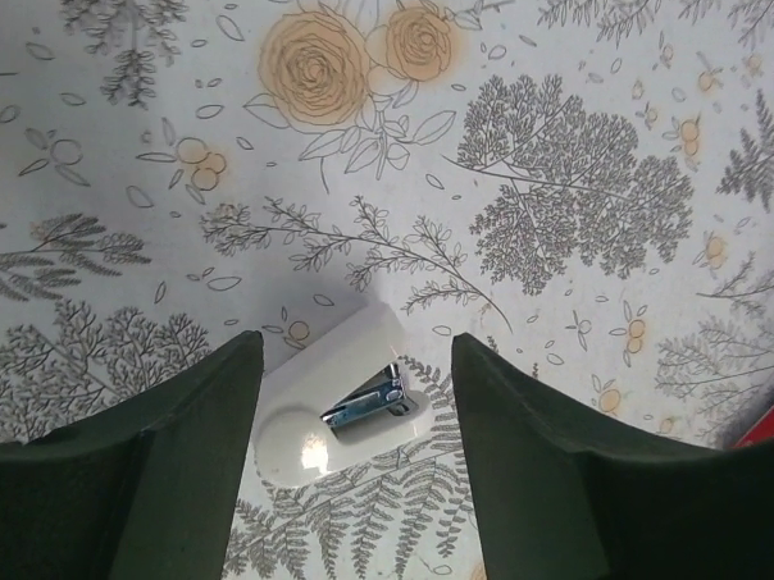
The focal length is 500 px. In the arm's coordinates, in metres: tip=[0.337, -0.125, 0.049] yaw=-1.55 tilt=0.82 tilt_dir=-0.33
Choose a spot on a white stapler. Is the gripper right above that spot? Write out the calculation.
White stapler: at (336, 407)
Where the gripper would land: (320, 318)
Error right in the image ≈ 0.000 m
Error up in the image ≈ -0.028 m
Image right, in the arm's axes = (cos(yaw), sin(yaw)) = (cos(-1.55), sin(-1.55)) = (0.021, -1.000)
Image up, in the arm's axes = (-sin(yaw), cos(yaw)) = (1.000, 0.021)
Move = error right * image right + error up * image up = 0.000 * (0.021, -1.000) + (-0.028) * (1.000, 0.021) = (-0.028, -0.001) m
New position = tip + move = (0.337, -0.125) + (-0.028, -0.001) = (0.309, -0.126) m
Distance to move = sqrt((-0.028)^2 + (-0.001)^2) = 0.028 m
Lined up (within 0.02 m)? 0.028 >= 0.02, so no
